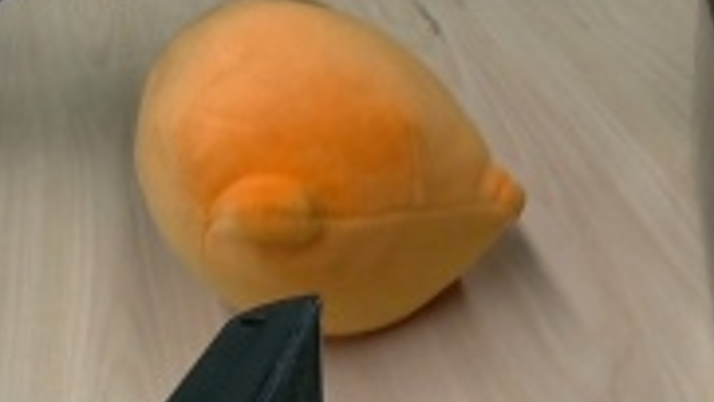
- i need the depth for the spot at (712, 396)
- 282 millimeters
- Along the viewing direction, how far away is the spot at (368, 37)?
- 308 millimeters
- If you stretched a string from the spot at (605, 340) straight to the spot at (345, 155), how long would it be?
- 123 millimeters
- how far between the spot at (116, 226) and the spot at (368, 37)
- 170 millimeters
